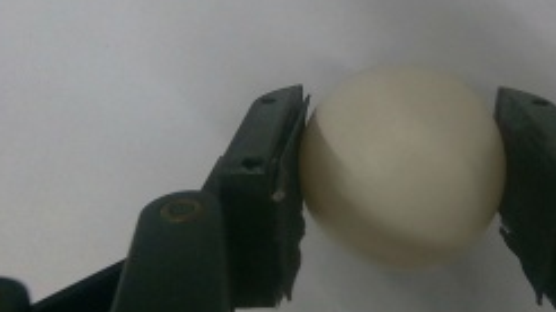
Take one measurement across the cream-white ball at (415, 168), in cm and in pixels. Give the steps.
Actual size ≈ 3.6 cm
Endpoints: (301, 168), (505, 168)
Size in pixels = 505 - 301 = 204 px
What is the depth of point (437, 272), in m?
0.14
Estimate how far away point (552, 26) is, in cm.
14.5
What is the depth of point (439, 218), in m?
0.08
